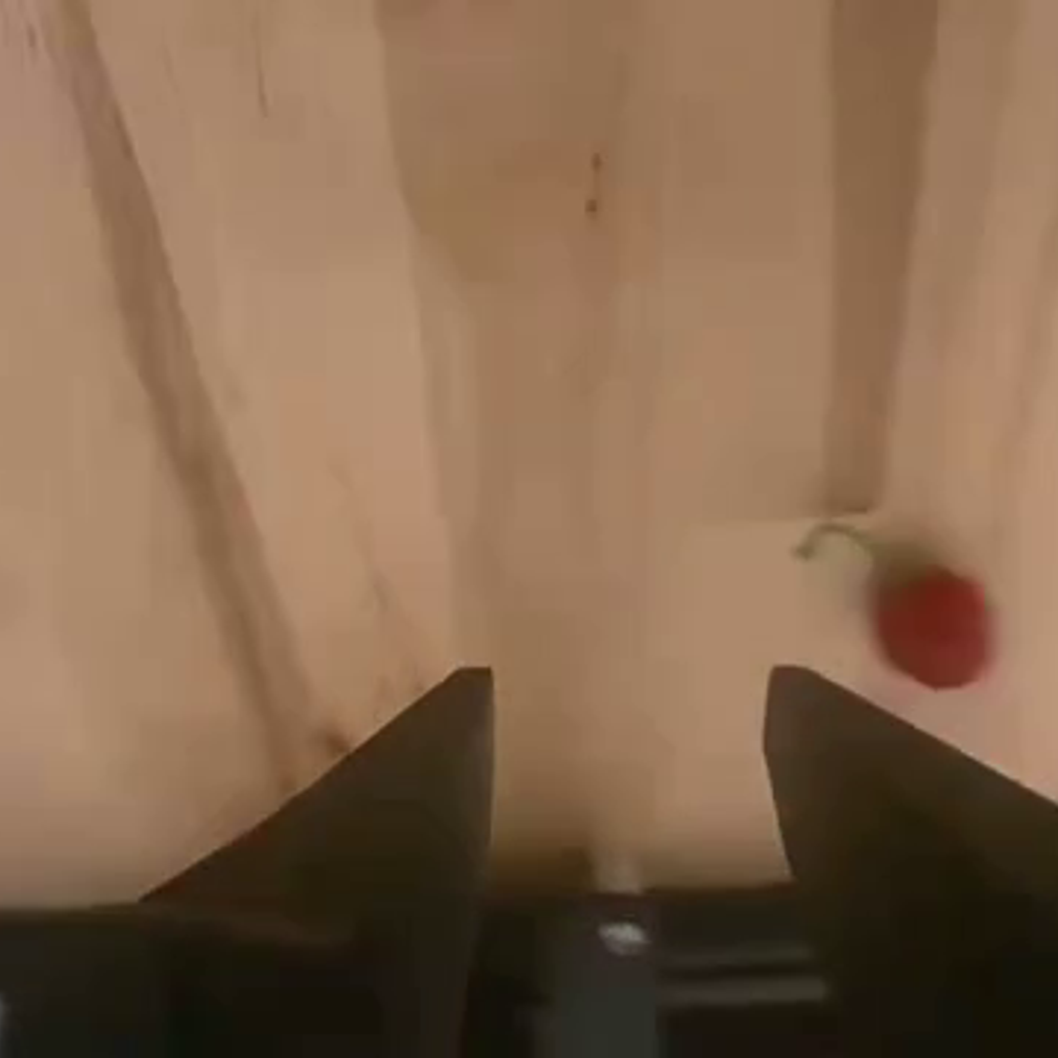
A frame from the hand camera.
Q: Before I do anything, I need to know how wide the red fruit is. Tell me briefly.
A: 2.3 centimetres or so.
